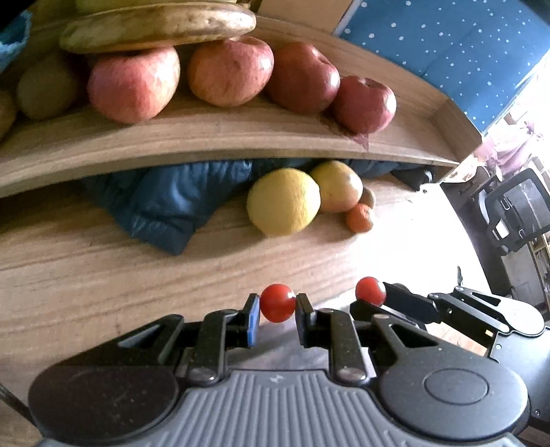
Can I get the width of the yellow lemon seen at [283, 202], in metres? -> It's about 0.058 m across.
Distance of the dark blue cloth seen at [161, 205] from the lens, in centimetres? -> About 16.7 cm from the camera.
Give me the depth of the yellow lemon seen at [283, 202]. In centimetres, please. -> Its depth is about 19.2 cm.
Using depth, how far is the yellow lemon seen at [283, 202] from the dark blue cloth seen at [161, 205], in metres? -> Around 0.091 m.
